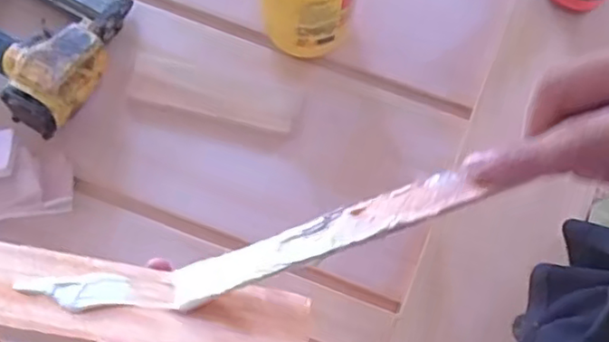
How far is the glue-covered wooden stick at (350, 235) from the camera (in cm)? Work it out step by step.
Endpoints: (173, 293), (469, 180)
Actual size ≈ 14.7 cm
Size in the image = √((469 - 173)² + (293 - 180)²) = 317 px
Focal length ≈ 630 px
Depth = focal length × actual size / size in the image = 630 × 14.7 / 317 = 29.2 cm
